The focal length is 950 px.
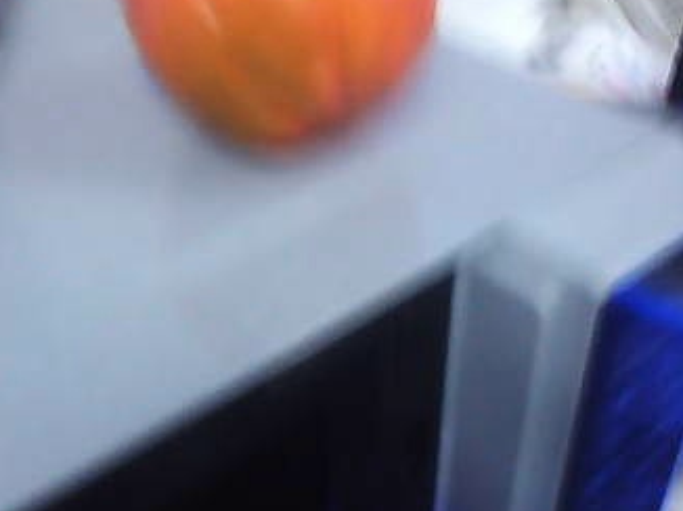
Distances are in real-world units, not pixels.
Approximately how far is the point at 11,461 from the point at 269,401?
53mm

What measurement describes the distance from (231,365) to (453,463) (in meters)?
0.10

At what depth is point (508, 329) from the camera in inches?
8.79

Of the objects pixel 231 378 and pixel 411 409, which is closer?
pixel 231 378

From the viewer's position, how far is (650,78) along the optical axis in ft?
2.63

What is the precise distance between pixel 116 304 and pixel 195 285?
0.02 meters

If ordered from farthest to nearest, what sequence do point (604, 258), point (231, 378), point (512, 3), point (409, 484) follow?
point (512, 3), point (409, 484), point (604, 258), point (231, 378)

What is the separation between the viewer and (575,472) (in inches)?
9.79

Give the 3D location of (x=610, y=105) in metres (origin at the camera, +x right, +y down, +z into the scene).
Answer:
(0.075, -0.042, 0.272)

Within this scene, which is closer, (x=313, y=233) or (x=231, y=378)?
(x=231, y=378)

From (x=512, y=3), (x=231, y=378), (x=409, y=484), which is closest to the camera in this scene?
(x=231, y=378)

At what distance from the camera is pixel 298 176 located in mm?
239

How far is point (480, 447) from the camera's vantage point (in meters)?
0.25

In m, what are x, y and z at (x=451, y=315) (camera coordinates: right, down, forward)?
(0.027, 0.015, 0.232)

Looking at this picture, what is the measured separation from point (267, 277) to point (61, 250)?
0.05 m

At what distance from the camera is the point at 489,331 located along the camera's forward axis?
0.749ft

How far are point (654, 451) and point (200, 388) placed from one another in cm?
17.0

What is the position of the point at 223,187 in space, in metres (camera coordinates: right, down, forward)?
(-0.029, -0.017, 0.235)

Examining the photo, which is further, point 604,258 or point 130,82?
point 130,82

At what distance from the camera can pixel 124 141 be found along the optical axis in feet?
0.83

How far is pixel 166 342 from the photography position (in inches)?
7.42

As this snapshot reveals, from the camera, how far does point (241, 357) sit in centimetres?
18.5

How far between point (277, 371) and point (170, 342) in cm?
2.2
